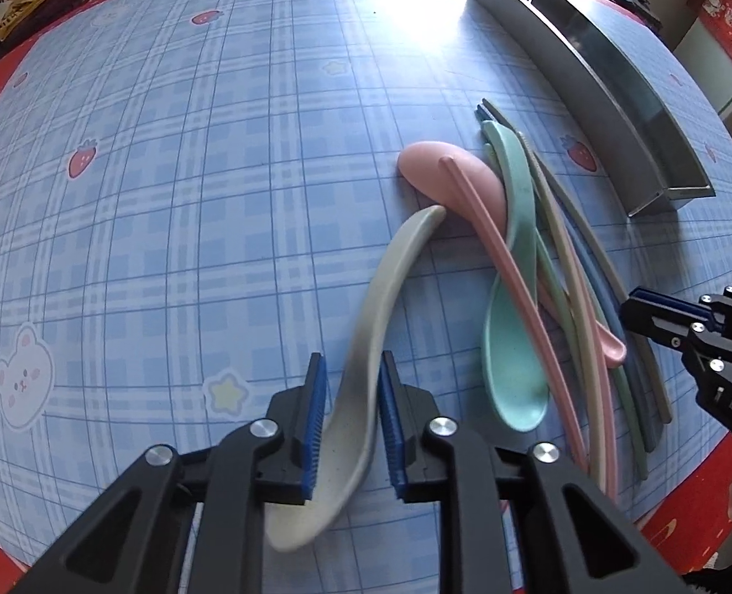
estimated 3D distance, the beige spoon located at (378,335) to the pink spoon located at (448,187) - 7.1 cm
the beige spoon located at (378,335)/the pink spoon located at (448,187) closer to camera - the beige spoon
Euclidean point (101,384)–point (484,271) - 18.8 cm
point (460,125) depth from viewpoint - 17.3 cm
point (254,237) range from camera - 14.5 cm
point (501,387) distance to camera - 12.1 cm
